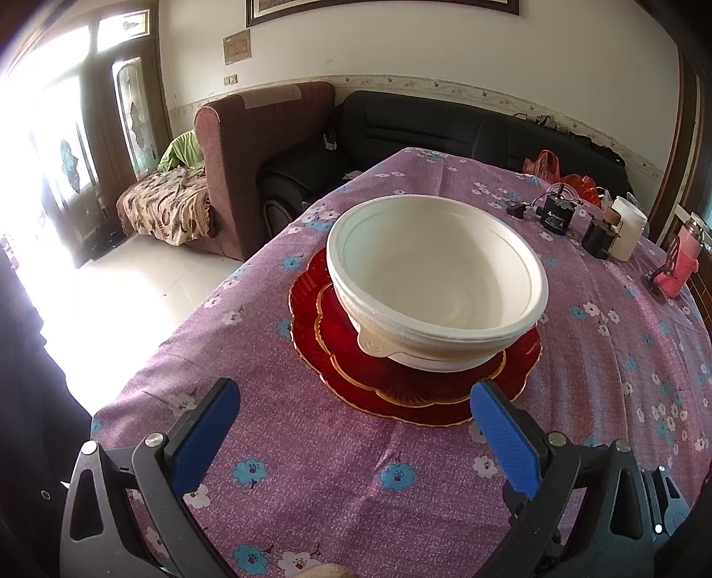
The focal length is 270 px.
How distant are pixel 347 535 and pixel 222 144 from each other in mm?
1296

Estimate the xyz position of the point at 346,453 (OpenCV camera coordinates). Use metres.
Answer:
(-0.006, 0.104, 0.166)

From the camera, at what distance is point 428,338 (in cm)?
12.5

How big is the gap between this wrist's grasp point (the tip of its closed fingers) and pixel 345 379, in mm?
50

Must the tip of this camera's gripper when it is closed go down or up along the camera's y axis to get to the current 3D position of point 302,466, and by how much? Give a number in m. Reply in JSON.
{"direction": "down", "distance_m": 0.077}

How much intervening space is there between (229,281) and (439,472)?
27.4 cm

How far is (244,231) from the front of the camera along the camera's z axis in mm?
1331

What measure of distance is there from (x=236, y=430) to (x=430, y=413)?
13.7 cm

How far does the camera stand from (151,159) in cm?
204.8

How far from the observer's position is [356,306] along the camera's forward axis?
144 mm

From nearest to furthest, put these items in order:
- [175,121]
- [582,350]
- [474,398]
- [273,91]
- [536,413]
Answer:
[474,398], [536,413], [582,350], [273,91], [175,121]

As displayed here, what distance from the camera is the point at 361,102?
4.285 ft

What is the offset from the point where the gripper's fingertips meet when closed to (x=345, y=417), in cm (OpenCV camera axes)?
(-0.7, 5.1, 5.6)

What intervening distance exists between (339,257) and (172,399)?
0.577 feet

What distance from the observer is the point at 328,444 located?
171 millimetres

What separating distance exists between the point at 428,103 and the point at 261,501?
1.697 metres

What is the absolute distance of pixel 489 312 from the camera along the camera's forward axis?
0.642 feet

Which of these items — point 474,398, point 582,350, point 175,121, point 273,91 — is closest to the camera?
point 474,398

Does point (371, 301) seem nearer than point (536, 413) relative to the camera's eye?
Yes

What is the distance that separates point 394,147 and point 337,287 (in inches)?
58.16

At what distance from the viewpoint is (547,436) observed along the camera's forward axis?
0.064m

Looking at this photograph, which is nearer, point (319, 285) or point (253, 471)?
point (253, 471)

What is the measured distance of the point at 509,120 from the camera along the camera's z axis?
42.13 inches

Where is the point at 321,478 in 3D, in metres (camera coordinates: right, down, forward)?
(-0.022, 0.116, 0.151)

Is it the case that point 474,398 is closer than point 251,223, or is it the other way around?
point 474,398

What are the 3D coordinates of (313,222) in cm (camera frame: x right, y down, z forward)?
(-5.8, -10.5, 35.6)

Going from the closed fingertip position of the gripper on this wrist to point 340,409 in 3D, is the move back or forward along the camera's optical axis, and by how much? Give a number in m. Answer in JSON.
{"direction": "forward", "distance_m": 0.061}
